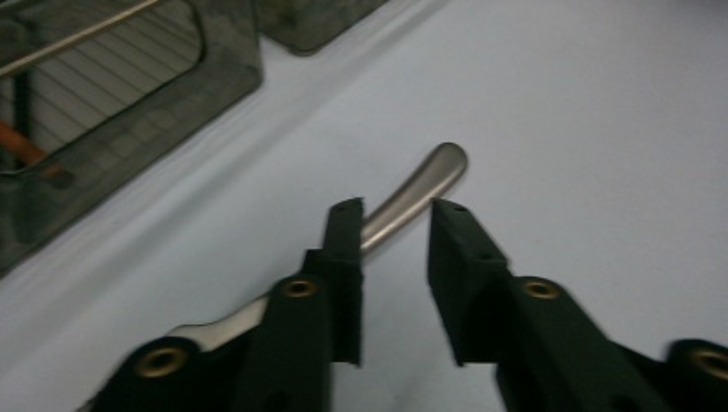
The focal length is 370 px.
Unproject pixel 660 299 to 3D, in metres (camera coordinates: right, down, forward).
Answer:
(0.121, 0.038, 0.152)

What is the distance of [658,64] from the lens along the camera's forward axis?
9.52 inches

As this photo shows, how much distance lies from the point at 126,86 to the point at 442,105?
16.2 cm

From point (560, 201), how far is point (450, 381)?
100mm

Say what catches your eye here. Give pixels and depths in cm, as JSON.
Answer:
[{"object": "slim silver metal table knife", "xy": [411, 194], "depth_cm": 16.7}]

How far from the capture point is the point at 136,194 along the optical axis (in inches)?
6.09

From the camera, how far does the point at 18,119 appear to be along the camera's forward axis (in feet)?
0.552

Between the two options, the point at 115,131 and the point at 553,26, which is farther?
the point at 553,26

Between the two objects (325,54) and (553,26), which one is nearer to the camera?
(325,54)

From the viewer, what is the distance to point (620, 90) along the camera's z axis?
0.223 metres

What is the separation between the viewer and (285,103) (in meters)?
0.191

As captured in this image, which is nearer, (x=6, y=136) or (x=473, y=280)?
(x=473, y=280)

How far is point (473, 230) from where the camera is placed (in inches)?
3.22

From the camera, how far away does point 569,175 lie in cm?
18.3

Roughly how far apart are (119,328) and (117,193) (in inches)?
2.27

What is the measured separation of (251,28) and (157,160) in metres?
0.072

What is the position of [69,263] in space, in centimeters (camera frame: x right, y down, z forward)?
(-10.9, 2.1, 13.7)

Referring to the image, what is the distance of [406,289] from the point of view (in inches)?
5.67
